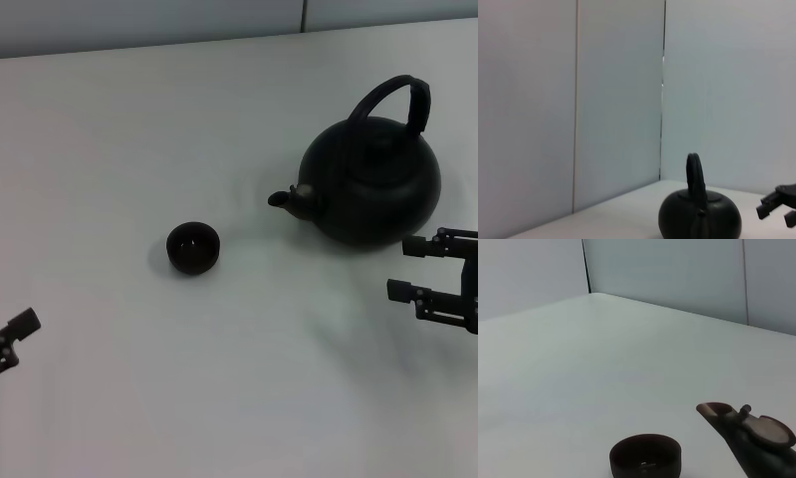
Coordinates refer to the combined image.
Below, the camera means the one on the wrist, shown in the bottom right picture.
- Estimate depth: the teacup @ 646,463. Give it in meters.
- Close to 0.385 meters.
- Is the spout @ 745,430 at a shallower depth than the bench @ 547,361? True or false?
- True.
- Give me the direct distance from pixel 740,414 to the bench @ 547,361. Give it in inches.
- Close to 16.8 inches.
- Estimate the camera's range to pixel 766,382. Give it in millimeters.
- Maybe 533 millimeters.
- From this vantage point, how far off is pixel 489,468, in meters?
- The camera is 0.424 meters from pixel 489,468.
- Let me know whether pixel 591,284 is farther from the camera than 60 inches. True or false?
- False.
